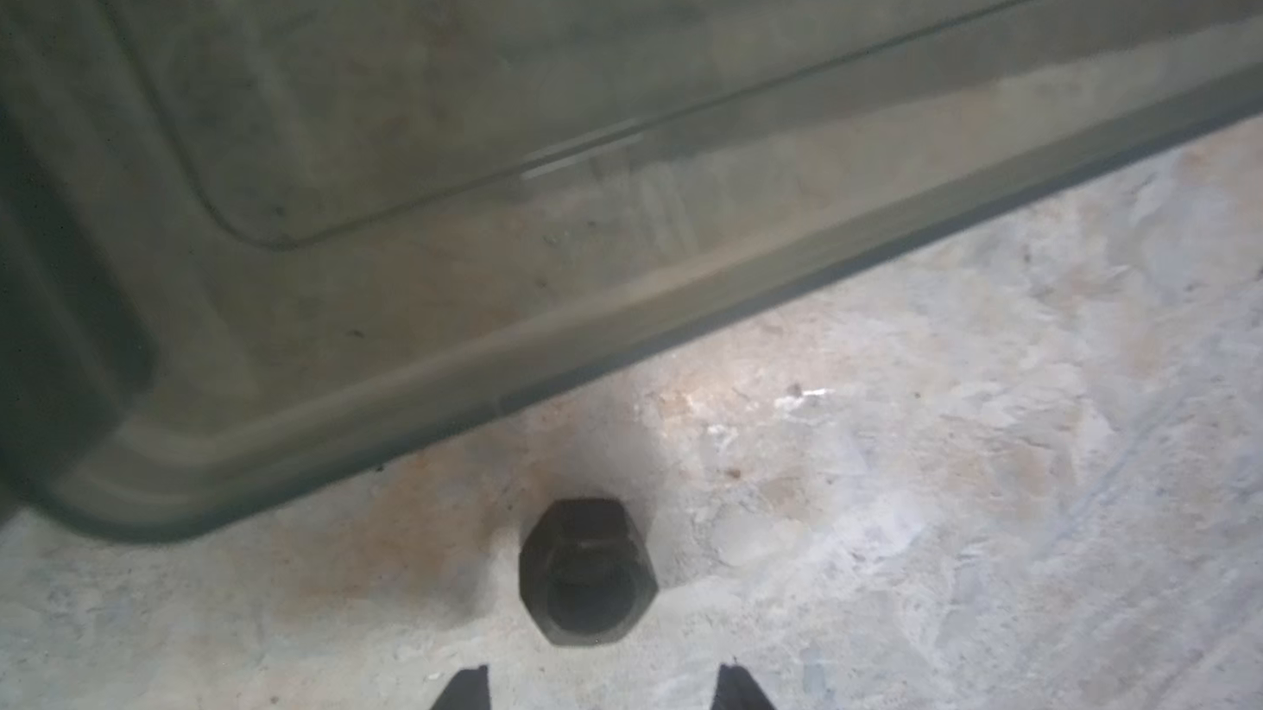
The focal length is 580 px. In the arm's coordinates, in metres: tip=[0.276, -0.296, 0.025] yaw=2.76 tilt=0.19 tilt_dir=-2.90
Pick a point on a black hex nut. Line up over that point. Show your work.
Black hex nut: pixel (587, 571)
Where the gripper would land: (599, 663)
Gap right in the image: about -0.003 m
Gap up in the image: about 0.017 m
Image right, in the arm's axes = (cos(yaw), sin(yaw)) = (cos(2.76), sin(2.76)) = (-0.928, 0.372)
Image up, in the arm's axes = (-sin(yaw), cos(yaw)) = (-0.372, -0.928)
Move = gap right * image right + gap up * image up = -0.003 * (-0.928, 0.372) + 0.017 * (-0.372, -0.928) = (-0.004, -0.017) m
Goal = tip + move = (0.276, -0.296) + (-0.004, -0.017) = (0.272, -0.313) m
Distance to move = sqrt((-0.004)^2 + (-0.017)^2) = 0.017 m
Lined up before moving (within 0.02 m)? 0.017 < 0.02, so yes
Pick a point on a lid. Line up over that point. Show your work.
Lid: pixel (385, 117)
Where the gripper would land: (599, 663)
Gap right in the image: about -0.027 m
Gap up in the image: about 0.081 m
Image right, in the arm's axes = (cos(yaw), sin(yaw)) = (cos(2.76), sin(2.76)) = (-0.928, 0.372)
Image up, in the arm's axes = (-sin(yaw), cos(yaw)) = (-0.372, -0.928)
Move = gap right * image right + gap up * image up = -0.027 * (-0.928, 0.372) + 0.081 * (-0.372, -0.928) = (-0.005, -0.085) m
Goal = tip + move = (0.276, -0.296) + (-0.005, -0.085) = (0.271, -0.381) m
Distance to move = sqrt((-0.005)^2 + (-0.085)^2) = 0.085 m
Lined up before moving (within 0.02 m)? 0.085 >= 0.02, so no
